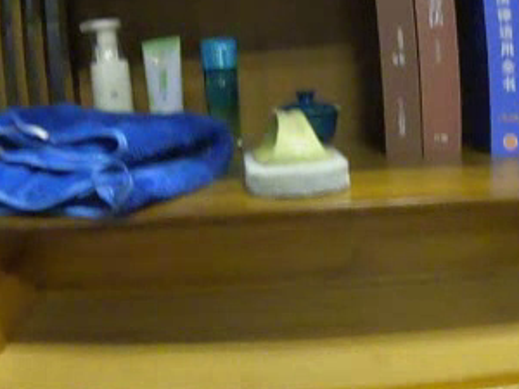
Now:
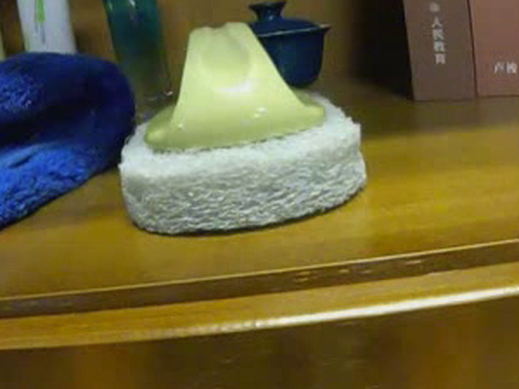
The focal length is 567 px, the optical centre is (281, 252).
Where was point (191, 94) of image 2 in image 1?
[280, 144]
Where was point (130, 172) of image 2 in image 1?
[251, 171]
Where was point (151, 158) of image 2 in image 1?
[259, 167]
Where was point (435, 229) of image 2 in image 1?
[370, 197]
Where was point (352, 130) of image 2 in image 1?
[343, 161]
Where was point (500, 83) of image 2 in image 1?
[438, 147]
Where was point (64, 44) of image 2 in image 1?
[179, 100]
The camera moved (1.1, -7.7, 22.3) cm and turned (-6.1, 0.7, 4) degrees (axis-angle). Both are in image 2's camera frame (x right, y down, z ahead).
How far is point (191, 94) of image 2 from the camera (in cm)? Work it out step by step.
Match in image 1: (280, 144)
Lens distortion: too large to triangulate
Depth ≈ 14.9 cm
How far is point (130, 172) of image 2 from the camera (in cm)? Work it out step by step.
Match in image 1: (251, 171)
Lens distortion: too large to triangulate
Depth ≈ 15.0 cm
